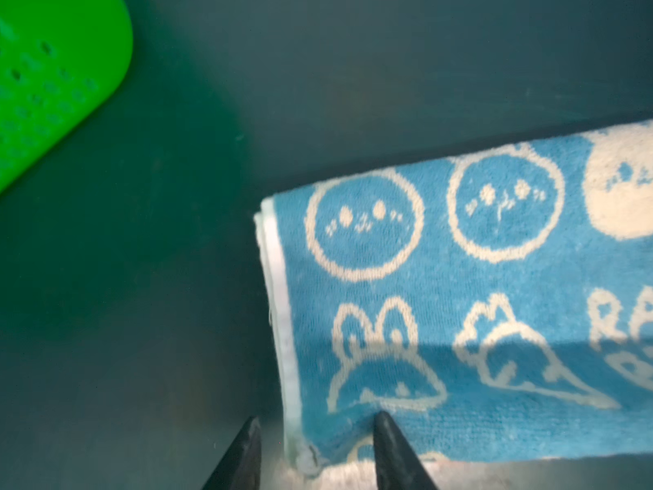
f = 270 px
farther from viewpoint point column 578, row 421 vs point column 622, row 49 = Point column 622, row 49
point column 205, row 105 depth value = 6 inches
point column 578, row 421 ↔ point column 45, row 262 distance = 10 inches
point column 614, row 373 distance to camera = 4 inches
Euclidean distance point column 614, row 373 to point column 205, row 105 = 8 inches
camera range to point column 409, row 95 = 6 inches
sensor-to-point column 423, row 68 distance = 6 inches
